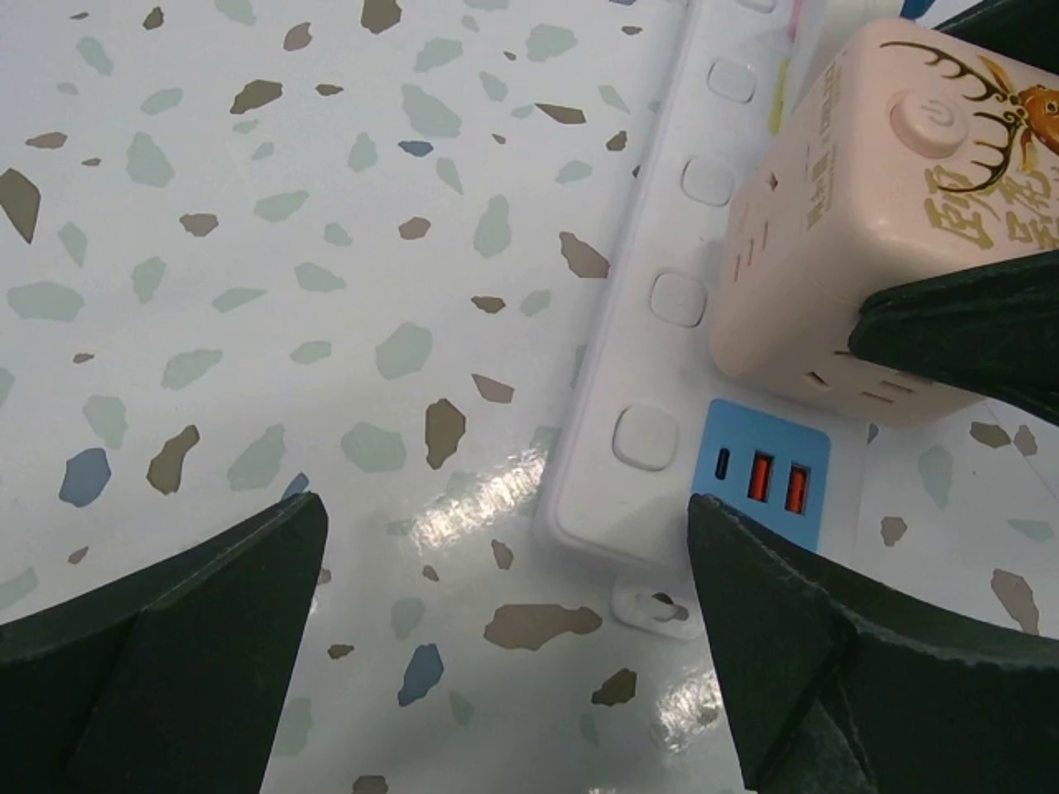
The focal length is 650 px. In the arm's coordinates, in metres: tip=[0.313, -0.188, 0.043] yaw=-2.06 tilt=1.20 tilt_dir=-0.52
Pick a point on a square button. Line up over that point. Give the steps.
Square button: at (646, 434)
Going straight down, the gripper lands at: (498, 532)
Error right in the picture ≈ 0.036 m
Error up in the picture ≈ 0.020 m
Picture right, in the arm's axes = (cos(yaw), sin(yaw)) = (cos(-2.06), sin(-2.06)) = (-0.470, -0.883)
Picture up, in the arm's axes = (-sin(yaw), cos(yaw)) = (0.883, -0.470)
Move = error right · picture right + error up · picture up = 0.036 · (-0.470, -0.883) + 0.020 · (0.883, -0.470) = (0.001, -0.041) m
Goal = tip + move = (0.313, -0.188) + (0.001, -0.041) = (0.314, -0.229) m
Length of the move = √(0.001² + (-0.041)²) = 0.041 m
Lined up before moving (within 0.02 m)? 0.041 ≥ 0.02, so no
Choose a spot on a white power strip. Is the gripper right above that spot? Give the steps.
White power strip: at (613, 508)
Going straight down, the gripper lands at: (498, 532)
Error right in the picture ≈ 0.026 m
Error up in the picture ≈ 0.002 m
Picture right, in the arm's axes = (cos(yaw), sin(yaw)) = (cos(-2.06), sin(-2.06)) = (-0.470, -0.883)
Picture up, in the arm's axes = (-sin(yaw), cos(yaw)) = (0.883, -0.470)
Move = error right · picture right + error up · picture up = 0.026 · (-0.470, -0.883) + 0.002 · (0.883, -0.470) = (-0.010, -0.024) m
Goal = tip + move = (0.313, -0.188) + (-0.010, -0.024) = (0.303, -0.212) m
Length of the move = √((-0.010)² + (-0.024)²) = 0.026 m
Lined up (within 0.02 m)? 0.026 ≥ 0.02, so no
